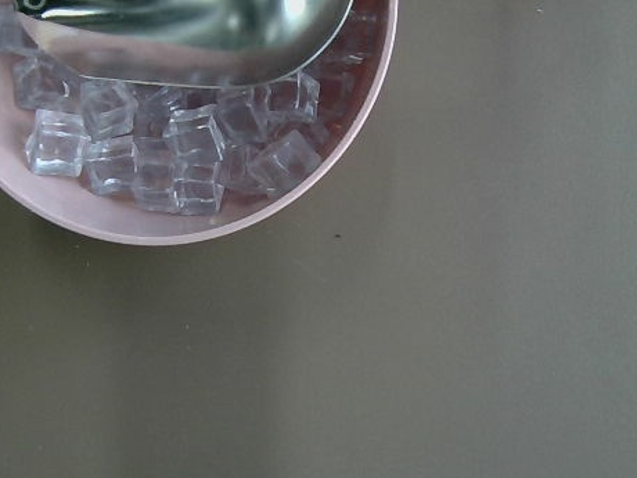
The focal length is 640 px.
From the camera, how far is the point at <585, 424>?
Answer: 13.4 inches.
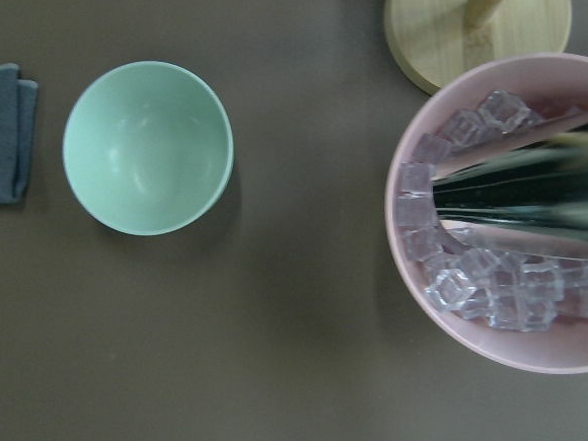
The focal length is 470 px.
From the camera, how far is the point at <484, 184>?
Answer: 11.5 inches.
